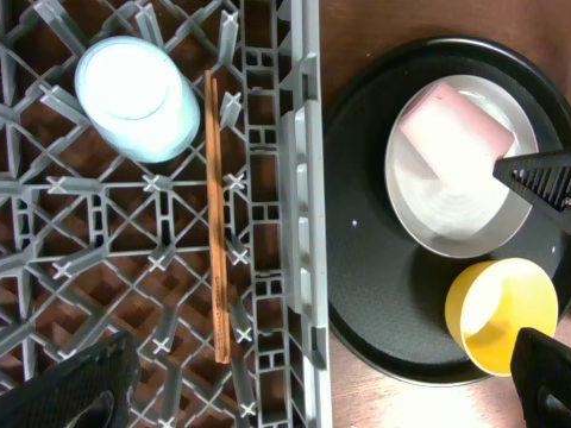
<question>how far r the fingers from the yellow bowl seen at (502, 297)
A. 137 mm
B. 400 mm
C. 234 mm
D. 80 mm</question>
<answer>B.</answer>
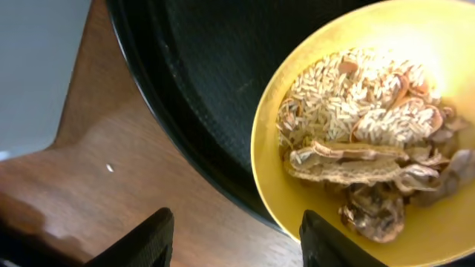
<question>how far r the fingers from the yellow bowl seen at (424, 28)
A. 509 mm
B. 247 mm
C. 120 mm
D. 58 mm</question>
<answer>C.</answer>
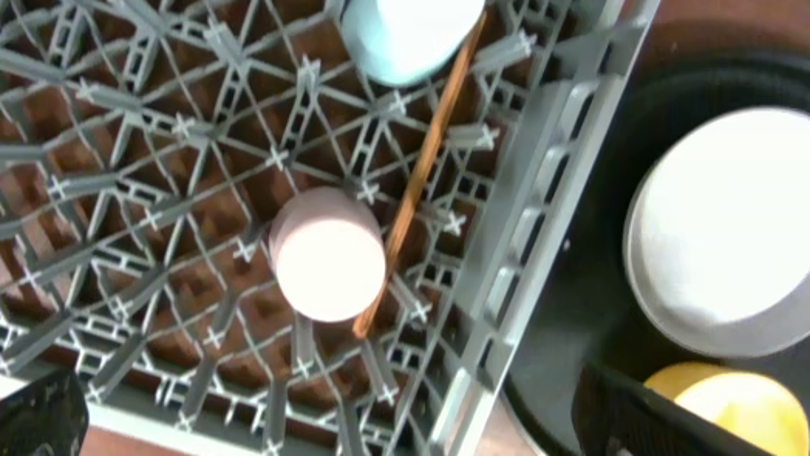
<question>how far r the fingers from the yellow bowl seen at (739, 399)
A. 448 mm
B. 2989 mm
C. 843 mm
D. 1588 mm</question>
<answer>A.</answer>
